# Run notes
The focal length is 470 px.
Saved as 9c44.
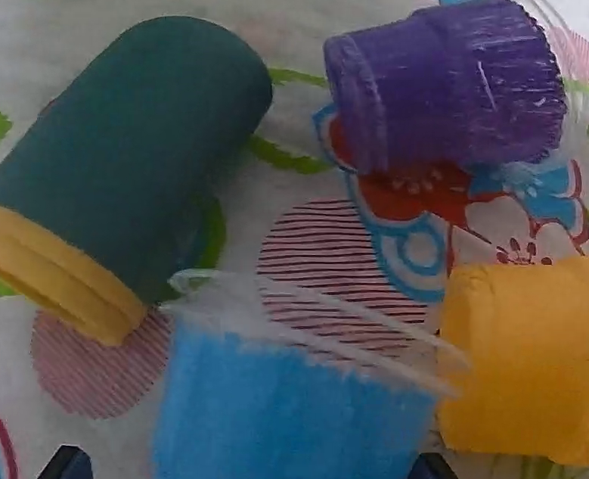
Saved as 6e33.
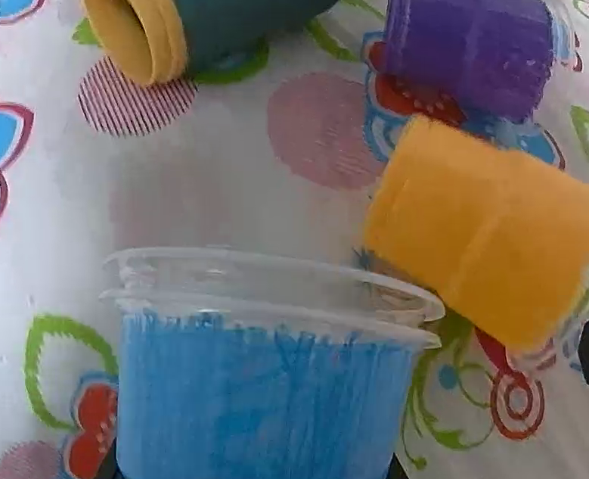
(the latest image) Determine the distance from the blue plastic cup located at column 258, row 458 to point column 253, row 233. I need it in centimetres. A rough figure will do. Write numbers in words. Eleven centimetres
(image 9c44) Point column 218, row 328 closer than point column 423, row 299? Yes
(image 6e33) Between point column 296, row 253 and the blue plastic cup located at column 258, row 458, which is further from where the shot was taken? Point column 296, row 253
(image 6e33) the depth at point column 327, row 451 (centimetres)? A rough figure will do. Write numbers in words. Seven centimetres
